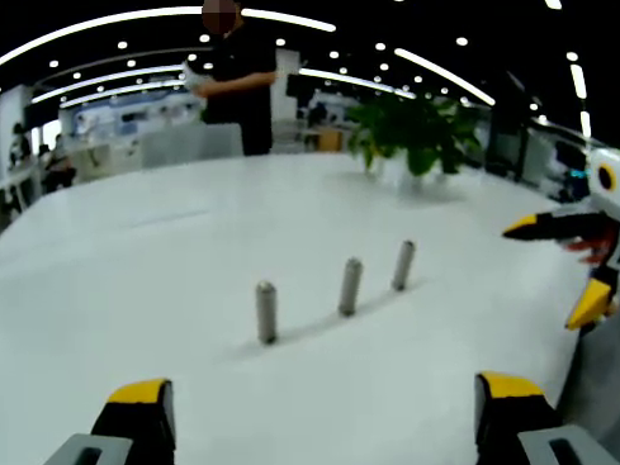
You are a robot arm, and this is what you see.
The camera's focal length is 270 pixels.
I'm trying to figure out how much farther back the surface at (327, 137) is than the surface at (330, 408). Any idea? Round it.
around 3.77 meters
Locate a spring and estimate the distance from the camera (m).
not in view
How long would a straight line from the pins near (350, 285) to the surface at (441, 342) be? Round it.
around 0.10 meters
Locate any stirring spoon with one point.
can't see any stirring spoon
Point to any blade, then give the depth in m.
no blade in this image
